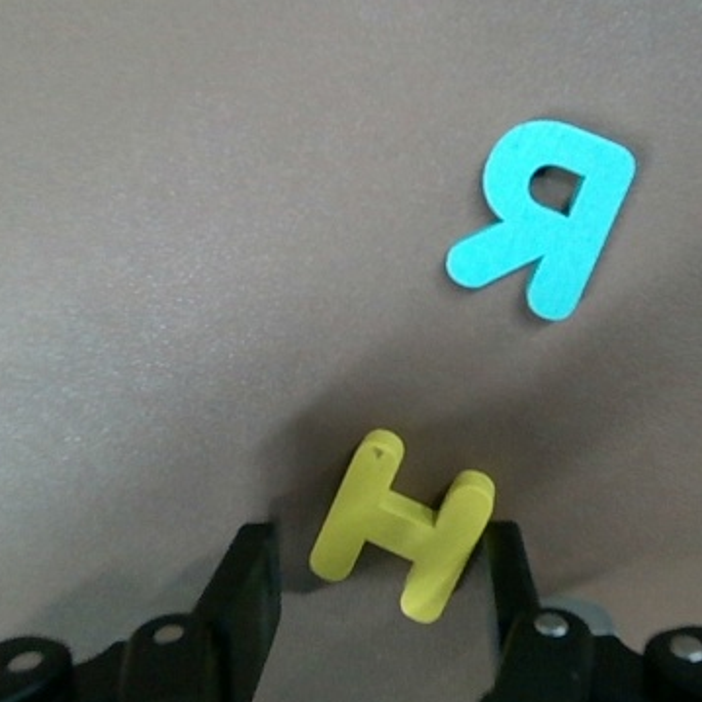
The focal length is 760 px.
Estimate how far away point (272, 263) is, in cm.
15.0
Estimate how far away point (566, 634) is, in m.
0.112
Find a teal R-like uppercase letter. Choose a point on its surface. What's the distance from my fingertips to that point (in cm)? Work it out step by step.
Where the fingertips would meet: at (379, 556), depth ≈ 16.4 cm
Teal R-like uppercase letter: at (530, 233), depth ≈ 13.9 cm
Ahead = object depth − fingertip depth = 13.9 − 16.4 = -2.5 cm
Right of the fingertips ≈ 2.9 cm
Down from the fingertips ≈ -6.8 cm
Total distance = √(ahead² + right² + down²) = √((-2.5)² + 2.9² + (-6.8)²) = 7.8 cm
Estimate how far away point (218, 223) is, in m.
0.150
